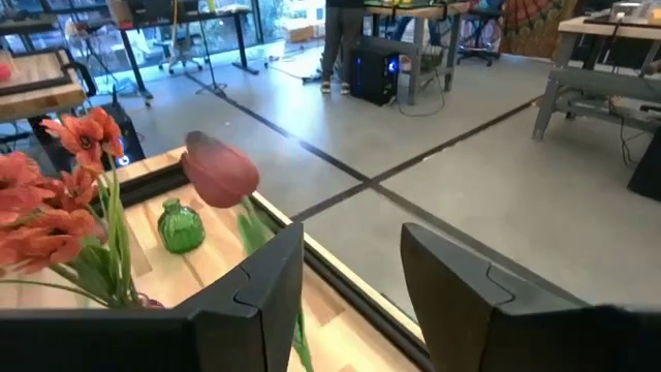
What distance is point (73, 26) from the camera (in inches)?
134.29

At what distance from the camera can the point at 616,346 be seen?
0.123 ft

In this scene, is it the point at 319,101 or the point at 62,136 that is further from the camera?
the point at 319,101

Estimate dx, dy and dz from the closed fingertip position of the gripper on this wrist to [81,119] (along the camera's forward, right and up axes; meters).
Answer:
(0.095, -0.163, 0.057)

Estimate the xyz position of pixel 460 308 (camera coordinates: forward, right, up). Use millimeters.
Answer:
(70, 28, -27)

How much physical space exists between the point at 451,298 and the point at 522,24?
197.22 inches

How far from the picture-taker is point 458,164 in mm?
2341

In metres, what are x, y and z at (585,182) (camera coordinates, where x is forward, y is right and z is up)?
(2.081, 1.622, -0.002)

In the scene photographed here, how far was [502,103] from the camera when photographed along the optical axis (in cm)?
319.8

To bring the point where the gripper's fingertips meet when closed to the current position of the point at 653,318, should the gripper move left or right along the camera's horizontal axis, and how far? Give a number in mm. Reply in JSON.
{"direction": "right", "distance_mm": 24}

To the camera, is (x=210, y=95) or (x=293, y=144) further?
(x=210, y=95)

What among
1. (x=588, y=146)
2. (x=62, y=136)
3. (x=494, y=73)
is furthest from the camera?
(x=494, y=73)

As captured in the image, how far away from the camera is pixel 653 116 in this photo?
214.6 centimetres

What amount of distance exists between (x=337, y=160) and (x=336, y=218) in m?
0.640

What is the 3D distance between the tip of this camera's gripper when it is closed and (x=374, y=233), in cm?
173.3

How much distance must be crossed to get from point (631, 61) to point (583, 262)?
63.30 inches

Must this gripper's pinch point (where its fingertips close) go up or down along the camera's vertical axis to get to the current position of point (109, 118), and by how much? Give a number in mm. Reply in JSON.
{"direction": "up", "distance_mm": 58}

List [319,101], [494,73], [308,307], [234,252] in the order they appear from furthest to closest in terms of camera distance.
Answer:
[494,73] > [319,101] > [234,252] > [308,307]

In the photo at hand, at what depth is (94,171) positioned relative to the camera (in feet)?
0.665

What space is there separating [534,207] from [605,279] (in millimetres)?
526

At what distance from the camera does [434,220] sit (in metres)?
1.865

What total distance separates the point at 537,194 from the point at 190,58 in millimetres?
4067

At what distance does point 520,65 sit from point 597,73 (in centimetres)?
221.1

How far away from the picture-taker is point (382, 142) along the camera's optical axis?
2.670 metres

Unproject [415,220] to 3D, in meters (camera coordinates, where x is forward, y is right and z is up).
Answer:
(1.869, 0.492, -0.214)

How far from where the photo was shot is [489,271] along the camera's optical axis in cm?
7.1

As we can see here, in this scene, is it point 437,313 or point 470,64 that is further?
point 470,64
